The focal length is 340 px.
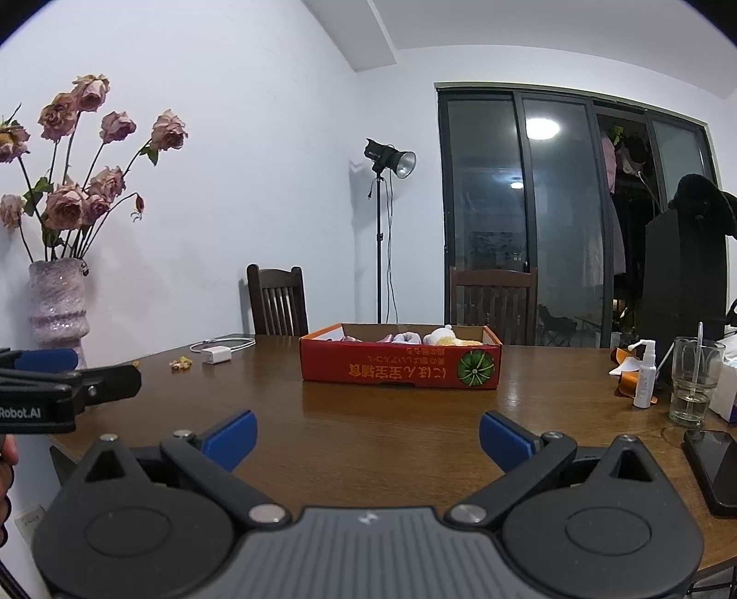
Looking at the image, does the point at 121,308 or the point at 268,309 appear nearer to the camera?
the point at 121,308

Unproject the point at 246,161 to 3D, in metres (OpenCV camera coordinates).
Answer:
(-0.458, -0.645, 1.103)

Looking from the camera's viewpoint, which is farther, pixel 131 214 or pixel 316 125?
pixel 316 125

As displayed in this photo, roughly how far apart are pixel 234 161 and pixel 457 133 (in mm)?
1721

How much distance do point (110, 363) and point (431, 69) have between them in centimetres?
261.4

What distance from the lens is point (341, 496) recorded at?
258 millimetres

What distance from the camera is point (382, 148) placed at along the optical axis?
1862mm

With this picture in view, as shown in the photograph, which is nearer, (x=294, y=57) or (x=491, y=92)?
(x=294, y=57)

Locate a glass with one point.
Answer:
(693, 380)

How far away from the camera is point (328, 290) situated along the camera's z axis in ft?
6.251

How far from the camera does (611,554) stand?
0.122 ft

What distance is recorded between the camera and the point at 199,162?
34.59 inches

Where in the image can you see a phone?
(714, 470)

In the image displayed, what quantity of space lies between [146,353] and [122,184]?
458mm

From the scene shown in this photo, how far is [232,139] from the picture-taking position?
3.304 feet

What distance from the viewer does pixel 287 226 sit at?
4.709 feet

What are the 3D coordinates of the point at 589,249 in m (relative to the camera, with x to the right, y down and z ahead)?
(1.509, -0.584, 1.951)

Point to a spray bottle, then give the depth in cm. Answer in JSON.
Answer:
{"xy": [645, 373], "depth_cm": 36.6}

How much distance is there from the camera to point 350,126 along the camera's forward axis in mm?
2069

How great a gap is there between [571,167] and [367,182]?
4.780ft
